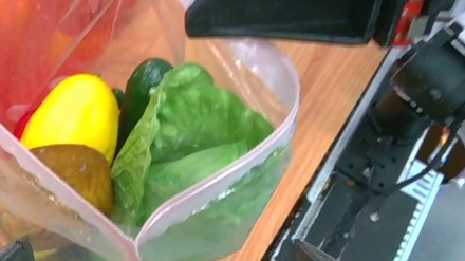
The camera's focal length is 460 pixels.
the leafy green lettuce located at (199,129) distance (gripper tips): 3.4 in.
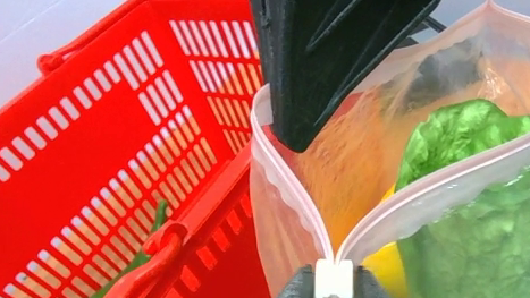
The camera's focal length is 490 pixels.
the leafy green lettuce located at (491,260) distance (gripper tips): 2.5 in.
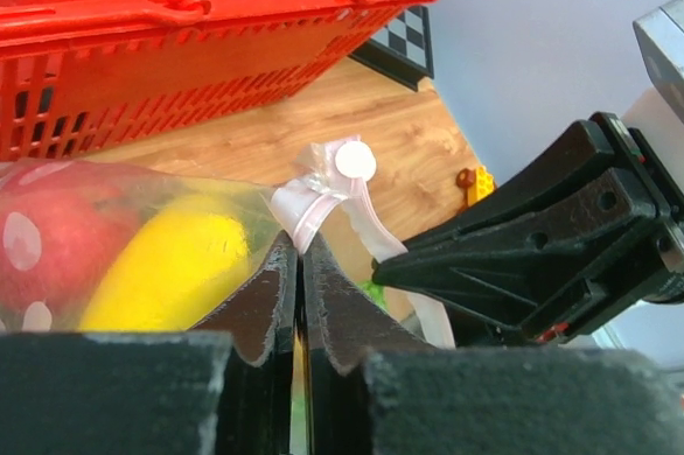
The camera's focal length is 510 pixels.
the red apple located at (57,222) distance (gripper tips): 6.6 in.
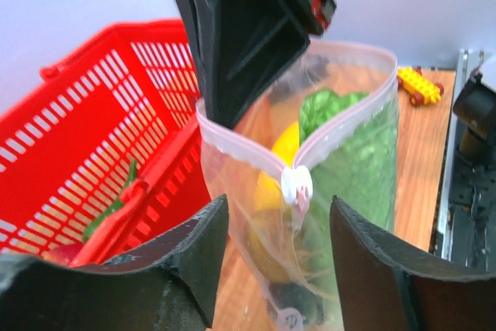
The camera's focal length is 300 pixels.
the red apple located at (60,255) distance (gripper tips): 17.6 in.
